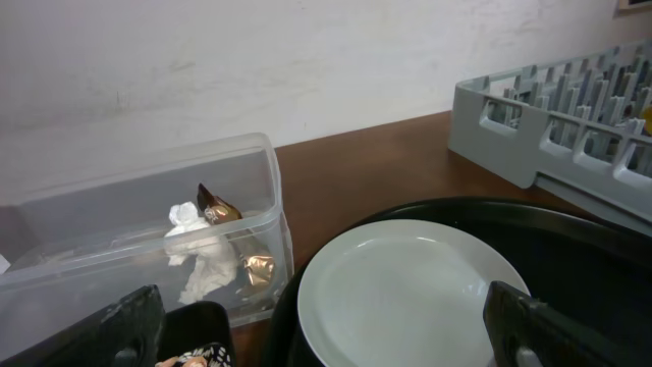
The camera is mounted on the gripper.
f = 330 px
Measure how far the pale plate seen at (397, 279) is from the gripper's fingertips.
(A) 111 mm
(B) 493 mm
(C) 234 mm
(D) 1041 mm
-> C
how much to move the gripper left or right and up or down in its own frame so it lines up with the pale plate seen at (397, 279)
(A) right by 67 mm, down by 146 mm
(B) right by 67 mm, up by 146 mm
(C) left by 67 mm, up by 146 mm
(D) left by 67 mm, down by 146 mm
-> A
